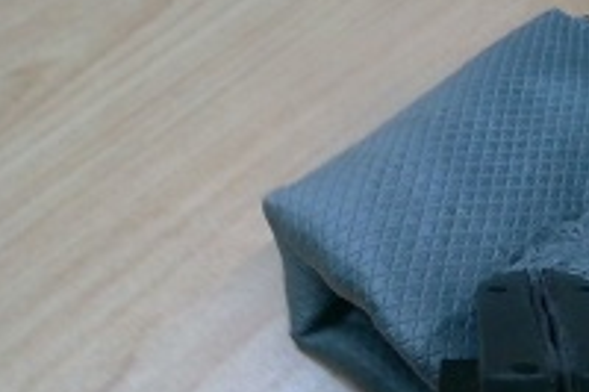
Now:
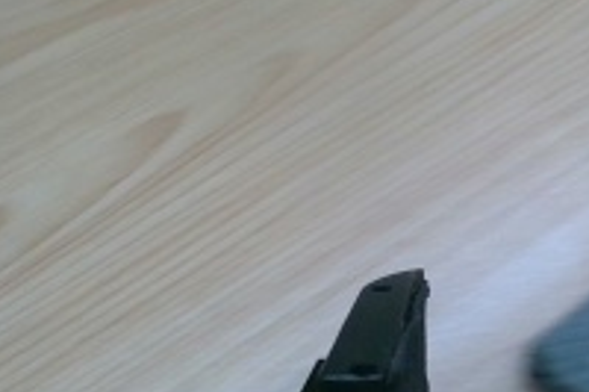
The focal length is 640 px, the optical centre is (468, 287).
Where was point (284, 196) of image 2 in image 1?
[36, 207]
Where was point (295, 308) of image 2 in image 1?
[53, 315]
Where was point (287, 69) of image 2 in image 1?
[33, 81]
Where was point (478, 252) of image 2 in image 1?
[239, 234]
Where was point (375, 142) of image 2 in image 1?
[131, 144]
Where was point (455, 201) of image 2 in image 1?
[214, 190]
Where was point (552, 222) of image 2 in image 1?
hidden
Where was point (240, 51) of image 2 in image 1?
out of view
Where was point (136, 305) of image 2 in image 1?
out of view
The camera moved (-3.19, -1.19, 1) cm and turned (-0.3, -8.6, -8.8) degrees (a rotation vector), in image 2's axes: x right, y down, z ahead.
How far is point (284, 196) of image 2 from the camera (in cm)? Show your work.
Same point in image 1: (36, 207)
Lens distortion: small
Without the rotation = (36, 207) rotated by (0.3, 8.6, 8.8) degrees = (179, 157)
Parallax in x = 179 − 284 = -105 px
Pixels from centre = 179 − 468 = -289 px
Depth = (focal length × move right − pixels from centre × move ahead) / parallax = (640 × (-3.19) − (-289) × 1) / (-105) = (-2041.6 − (-289)) / (-105) = -1752.6 / (-105) = 16.7 cm
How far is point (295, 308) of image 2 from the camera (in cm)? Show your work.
Same point in image 1: (53, 315)
Lens distortion: small
Without the rotation = (53, 315) rotated by (0.3, 8.6, 8.8) degrees = (179, 258)
Parallax in x = 179 − 295 = -116 px
Pixels from centre = 179 − 468 = -289 px
Depth = (focal length × move right − pixels from centre × move ahead) / parallax = (640 × (-3.19) − (-289) × 1) / (-116) = (-2041.6 − (-289)) / (-116) = -1752.6 / (-116) = 15.1 cm
